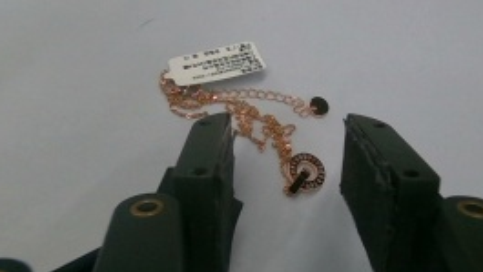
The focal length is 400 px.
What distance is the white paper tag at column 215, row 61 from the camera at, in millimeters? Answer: 136
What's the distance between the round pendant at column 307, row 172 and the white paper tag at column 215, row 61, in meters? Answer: 0.049
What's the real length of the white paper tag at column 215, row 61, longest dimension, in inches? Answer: 1.3
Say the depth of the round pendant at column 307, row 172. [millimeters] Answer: 128
